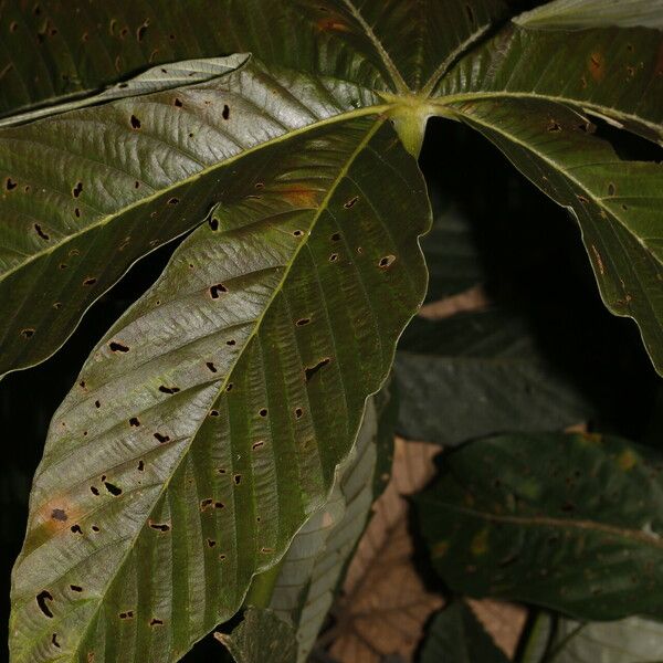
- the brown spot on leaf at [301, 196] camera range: 0.413 m
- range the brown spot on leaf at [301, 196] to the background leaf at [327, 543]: 0.196 m
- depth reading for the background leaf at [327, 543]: 0.557 m
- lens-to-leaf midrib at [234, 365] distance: 0.397 m
